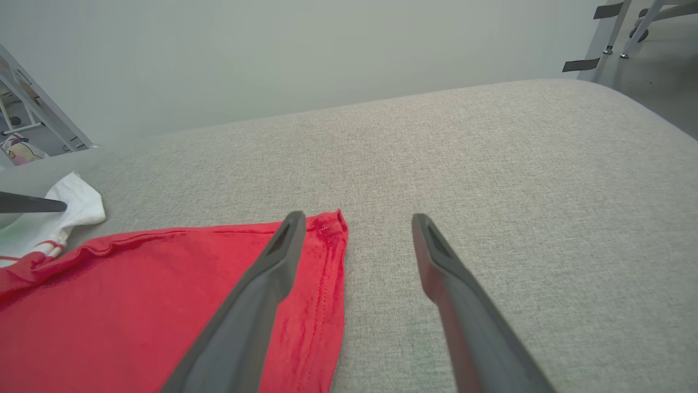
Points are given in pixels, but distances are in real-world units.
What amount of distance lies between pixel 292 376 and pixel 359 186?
0.146 metres

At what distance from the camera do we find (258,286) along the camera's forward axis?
0.074 metres

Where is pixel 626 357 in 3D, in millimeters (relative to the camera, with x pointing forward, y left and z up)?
(127, -142, -83)

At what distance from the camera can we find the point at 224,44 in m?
0.505

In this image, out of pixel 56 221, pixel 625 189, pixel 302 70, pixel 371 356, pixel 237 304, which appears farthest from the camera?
pixel 302 70

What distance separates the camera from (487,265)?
0.559 feet

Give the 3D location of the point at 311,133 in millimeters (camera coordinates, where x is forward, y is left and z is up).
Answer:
(319, 44, 74)

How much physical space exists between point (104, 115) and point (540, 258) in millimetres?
891

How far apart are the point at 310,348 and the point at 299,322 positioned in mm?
18

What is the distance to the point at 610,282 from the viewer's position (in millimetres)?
153

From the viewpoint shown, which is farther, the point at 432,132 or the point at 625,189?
the point at 432,132

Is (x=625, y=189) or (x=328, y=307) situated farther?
(x=625, y=189)

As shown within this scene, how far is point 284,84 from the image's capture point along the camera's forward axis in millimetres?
560

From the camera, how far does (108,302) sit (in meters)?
0.188

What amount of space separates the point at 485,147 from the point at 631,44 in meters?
1.517

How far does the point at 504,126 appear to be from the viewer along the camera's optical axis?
0.894 feet

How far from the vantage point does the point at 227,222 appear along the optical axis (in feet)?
0.743

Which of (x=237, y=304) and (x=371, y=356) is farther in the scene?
(x=371, y=356)

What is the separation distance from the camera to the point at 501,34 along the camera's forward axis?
478mm

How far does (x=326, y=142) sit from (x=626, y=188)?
263 millimetres

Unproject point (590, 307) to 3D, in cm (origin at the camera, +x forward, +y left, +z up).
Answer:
(14.6, -13.7, -6.3)

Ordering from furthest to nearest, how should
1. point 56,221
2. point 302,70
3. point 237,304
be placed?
1. point 302,70
2. point 56,221
3. point 237,304

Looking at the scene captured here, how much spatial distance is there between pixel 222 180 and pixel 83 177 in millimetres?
219
